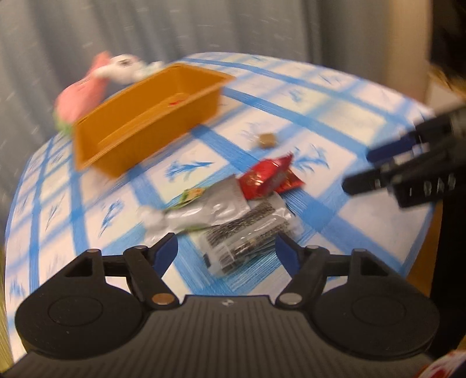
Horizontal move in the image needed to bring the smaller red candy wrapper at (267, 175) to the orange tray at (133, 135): left.
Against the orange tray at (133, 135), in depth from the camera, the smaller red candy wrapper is closer.
